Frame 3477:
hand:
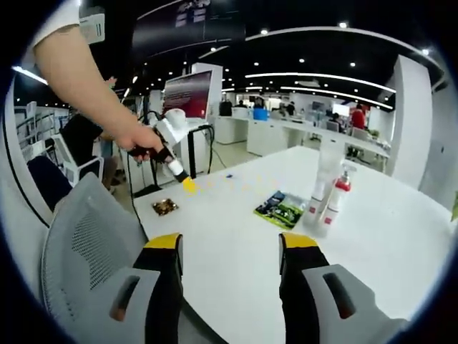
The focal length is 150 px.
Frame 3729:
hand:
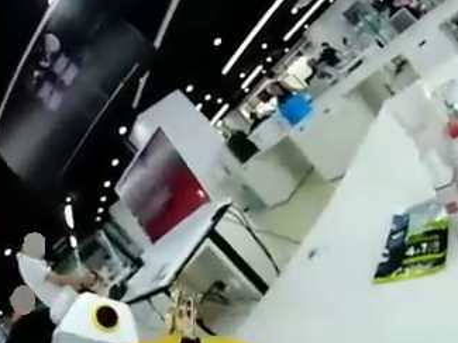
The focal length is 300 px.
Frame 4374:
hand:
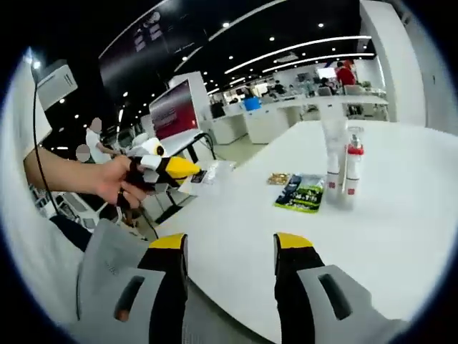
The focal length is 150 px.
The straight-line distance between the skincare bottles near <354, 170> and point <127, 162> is 42 cm.
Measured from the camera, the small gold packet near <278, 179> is 46 cm away.
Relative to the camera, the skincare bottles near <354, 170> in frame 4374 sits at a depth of 22 cm.
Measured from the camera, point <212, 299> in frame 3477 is 17 cm away.
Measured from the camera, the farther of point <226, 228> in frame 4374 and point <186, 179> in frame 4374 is point <226, 228> in frame 4374.
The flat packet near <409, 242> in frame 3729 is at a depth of 36 cm.
